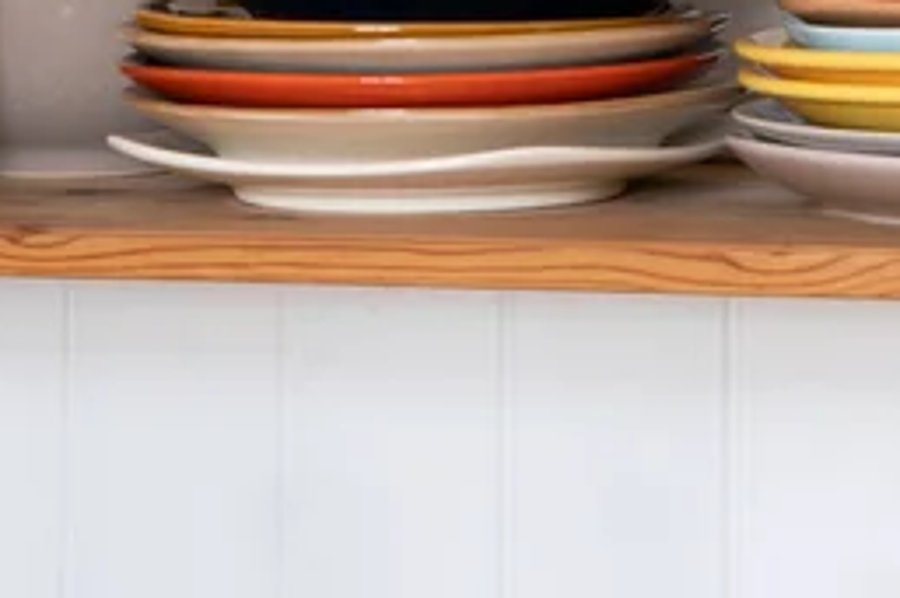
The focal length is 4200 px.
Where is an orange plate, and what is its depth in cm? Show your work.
Position in the image: (418, 82)
Opposite edges: (138, 82), (712, 61)
Apparent size = sqrt((712 - 138)^2 + (82 - 61)^2) = 574 px
Actual size ≈ 20.0 cm
Depth = focal length * actual size / apparent size = 4200 * 20.0 / 574 = 146.3 cm
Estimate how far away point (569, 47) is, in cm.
146.5
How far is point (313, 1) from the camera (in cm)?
147.8
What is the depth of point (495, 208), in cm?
147.4
